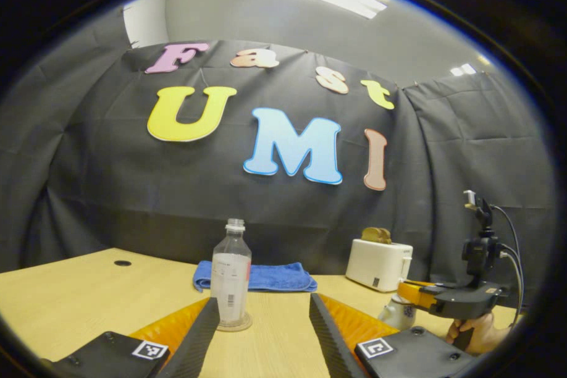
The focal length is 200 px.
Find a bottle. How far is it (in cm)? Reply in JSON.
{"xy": [230, 282], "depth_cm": 29.3}
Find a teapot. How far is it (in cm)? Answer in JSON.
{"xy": [396, 310], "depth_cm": 25.0}
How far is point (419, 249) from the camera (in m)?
0.729
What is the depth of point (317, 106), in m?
0.723
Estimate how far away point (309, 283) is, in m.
0.534
